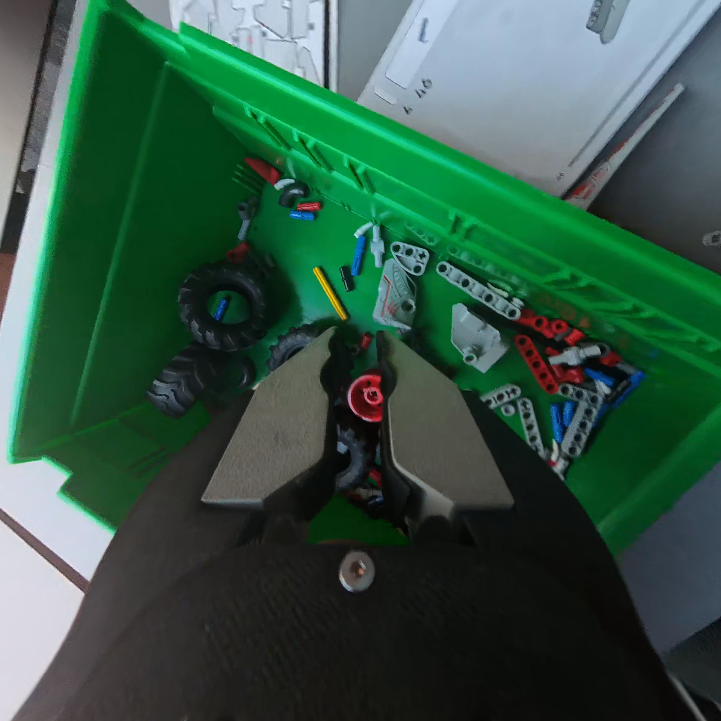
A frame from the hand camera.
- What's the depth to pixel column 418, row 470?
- ~7.0 centimetres
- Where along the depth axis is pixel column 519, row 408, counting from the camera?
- ~18.9 centimetres
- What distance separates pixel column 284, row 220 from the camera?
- ~20.2 centimetres
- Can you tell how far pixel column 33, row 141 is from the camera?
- ~23.7 centimetres
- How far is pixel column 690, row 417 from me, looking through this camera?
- ~14.1 centimetres
